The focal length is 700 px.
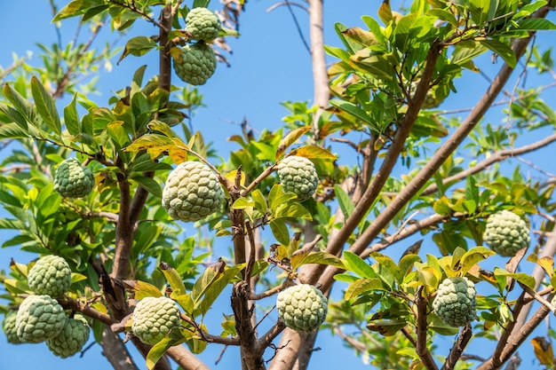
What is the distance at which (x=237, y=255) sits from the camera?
6.01ft

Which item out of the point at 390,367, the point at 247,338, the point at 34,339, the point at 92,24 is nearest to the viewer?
the point at 247,338

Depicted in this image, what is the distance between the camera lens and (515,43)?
2490mm

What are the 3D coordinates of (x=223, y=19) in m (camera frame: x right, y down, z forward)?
(-0.28, -0.86, 3.61)

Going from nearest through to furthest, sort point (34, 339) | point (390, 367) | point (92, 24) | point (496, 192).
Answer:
point (34, 339) → point (496, 192) → point (390, 367) → point (92, 24)

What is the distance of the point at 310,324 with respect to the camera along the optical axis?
1.71 m

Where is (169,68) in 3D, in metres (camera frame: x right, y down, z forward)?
(-0.37, -0.40, 2.39)

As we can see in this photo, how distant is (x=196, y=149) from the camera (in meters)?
2.41

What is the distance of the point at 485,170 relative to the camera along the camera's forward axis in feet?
13.0

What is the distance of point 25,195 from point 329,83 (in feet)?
5.37

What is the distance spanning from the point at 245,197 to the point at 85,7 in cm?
106

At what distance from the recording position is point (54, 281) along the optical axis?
2320 millimetres

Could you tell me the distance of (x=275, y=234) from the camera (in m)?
1.85

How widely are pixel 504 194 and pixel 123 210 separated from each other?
5.28 ft

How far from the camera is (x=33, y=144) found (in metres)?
3.57

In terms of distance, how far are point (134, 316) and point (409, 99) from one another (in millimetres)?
1079

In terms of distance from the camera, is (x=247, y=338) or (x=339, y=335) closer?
(x=247, y=338)

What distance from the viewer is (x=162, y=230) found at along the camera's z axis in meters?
3.11

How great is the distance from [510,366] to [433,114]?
1121 millimetres

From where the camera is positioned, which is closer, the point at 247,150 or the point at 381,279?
the point at 381,279

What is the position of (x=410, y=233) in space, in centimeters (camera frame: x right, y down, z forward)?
(57, 21, 299)

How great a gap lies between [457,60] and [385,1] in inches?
13.1

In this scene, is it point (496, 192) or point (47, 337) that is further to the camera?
point (496, 192)
